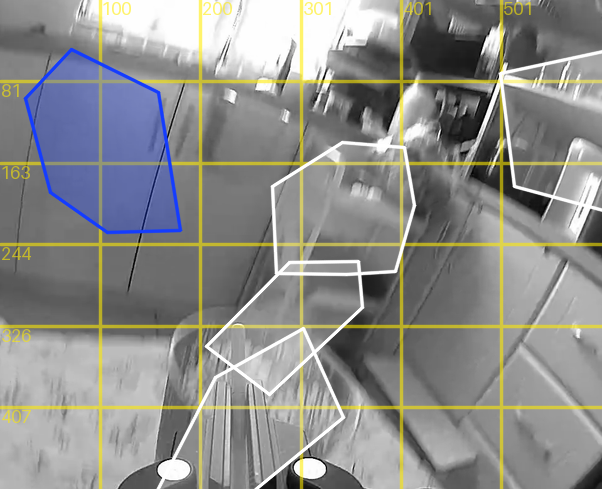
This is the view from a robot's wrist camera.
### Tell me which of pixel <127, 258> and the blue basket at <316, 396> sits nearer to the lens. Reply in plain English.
The blue basket at <316, 396> is in front.

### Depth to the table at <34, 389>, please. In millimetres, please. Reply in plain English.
Roughly 287 mm.

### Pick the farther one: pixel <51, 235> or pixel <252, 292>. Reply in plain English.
My answer is pixel <252, 292>.

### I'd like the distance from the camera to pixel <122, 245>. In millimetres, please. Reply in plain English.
1050 mm from the camera.

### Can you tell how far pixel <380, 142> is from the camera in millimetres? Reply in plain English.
The depth is 1082 mm.

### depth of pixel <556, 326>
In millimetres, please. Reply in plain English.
It's roughly 703 mm from the lens.

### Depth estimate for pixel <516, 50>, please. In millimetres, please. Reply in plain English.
It's 1142 mm away.

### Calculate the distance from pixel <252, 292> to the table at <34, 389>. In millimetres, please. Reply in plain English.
About 957 mm, straight-line.

